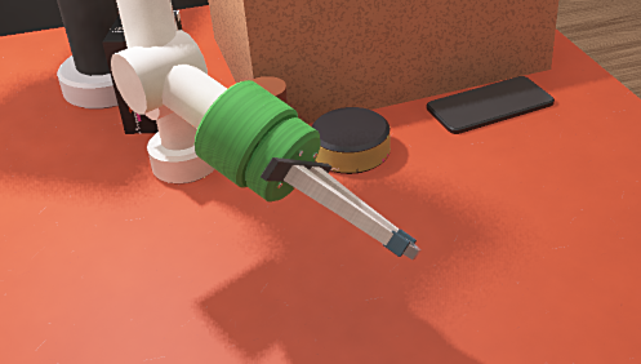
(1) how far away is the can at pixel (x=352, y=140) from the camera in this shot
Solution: about 817mm
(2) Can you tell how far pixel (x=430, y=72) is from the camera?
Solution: about 923mm
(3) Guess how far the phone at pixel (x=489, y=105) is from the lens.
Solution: about 903mm
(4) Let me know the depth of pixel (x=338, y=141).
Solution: about 817mm
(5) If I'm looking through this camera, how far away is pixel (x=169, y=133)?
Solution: about 811mm
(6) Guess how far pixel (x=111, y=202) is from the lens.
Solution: about 819mm
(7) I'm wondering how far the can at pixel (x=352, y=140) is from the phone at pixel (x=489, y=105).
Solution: about 191mm
